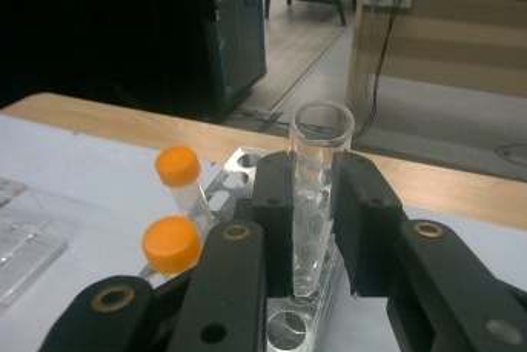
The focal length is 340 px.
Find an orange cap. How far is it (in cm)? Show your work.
Location: (169, 240)
Endpoints: (147, 258), (197, 232)
Apparent size = √((197 − 147)² + (258 − 232)²) = 56 px
Real size ≈ 2.1 cm
Distance = focal length × real size / apparent size = 340 × 2.1 / 56 = 12.8 cm
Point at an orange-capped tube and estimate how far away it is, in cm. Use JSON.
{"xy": [177, 162], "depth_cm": 16.6}
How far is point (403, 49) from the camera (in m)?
1.294
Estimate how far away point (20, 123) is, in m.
0.445
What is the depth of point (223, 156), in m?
0.422
